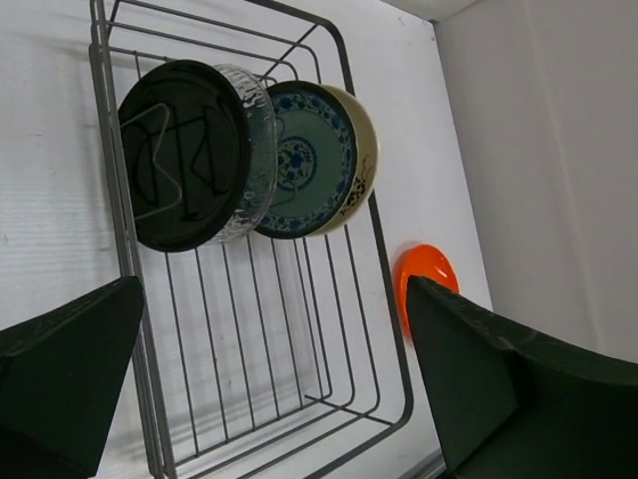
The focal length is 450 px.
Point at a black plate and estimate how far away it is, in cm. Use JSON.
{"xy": [187, 184], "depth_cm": 34.3}
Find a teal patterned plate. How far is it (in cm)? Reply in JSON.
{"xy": [316, 136], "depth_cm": 42.3}
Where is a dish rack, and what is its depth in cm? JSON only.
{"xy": [270, 370], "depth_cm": 46.5}
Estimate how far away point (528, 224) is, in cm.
78.6
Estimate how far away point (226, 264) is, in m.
0.453
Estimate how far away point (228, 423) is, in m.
0.425
